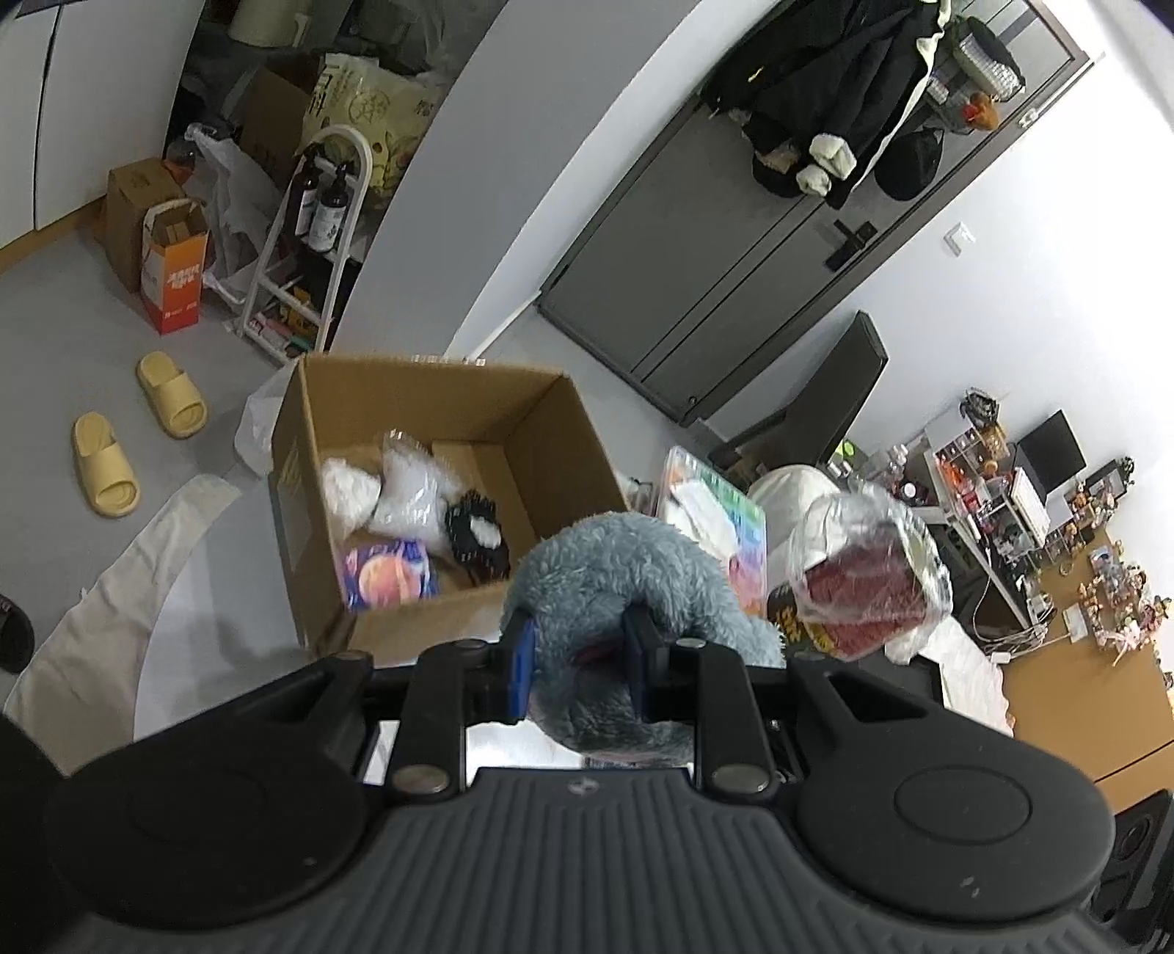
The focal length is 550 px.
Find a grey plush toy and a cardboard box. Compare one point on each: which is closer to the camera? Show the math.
Grey plush toy: pixel (580, 577), depth ≈ 14.3 cm
Cardboard box: pixel (515, 432), depth ≈ 43.9 cm
Depths: 14.3 < 43.9
Closer: grey plush toy
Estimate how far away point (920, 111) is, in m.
1.05
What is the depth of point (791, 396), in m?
1.84
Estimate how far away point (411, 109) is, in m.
0.76
